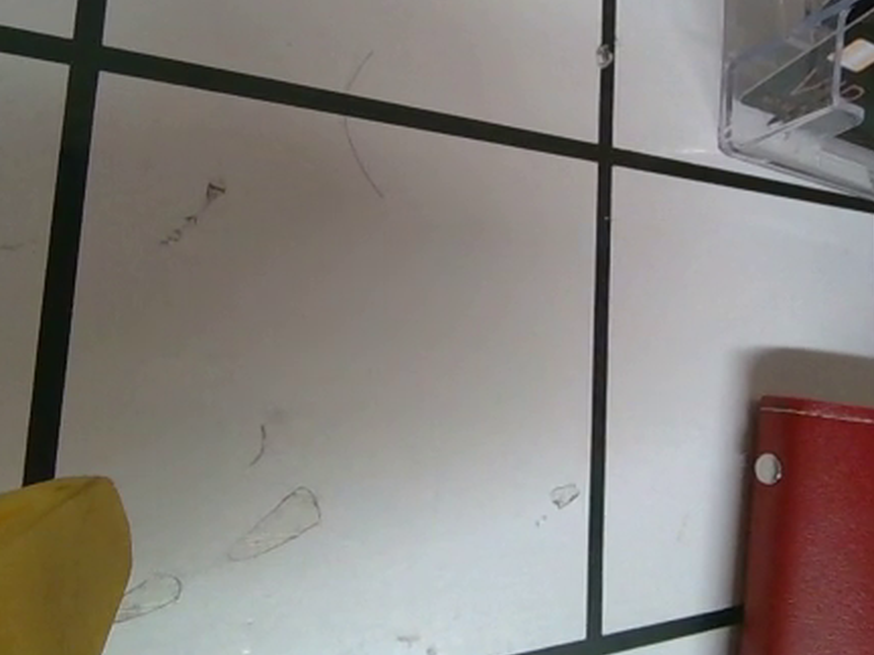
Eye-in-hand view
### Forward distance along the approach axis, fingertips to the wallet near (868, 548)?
Estimated 5.8cm.

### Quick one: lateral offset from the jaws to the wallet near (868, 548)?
My estimate is 7.8cm to the right.

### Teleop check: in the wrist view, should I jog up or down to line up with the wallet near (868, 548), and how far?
6.9cm down.

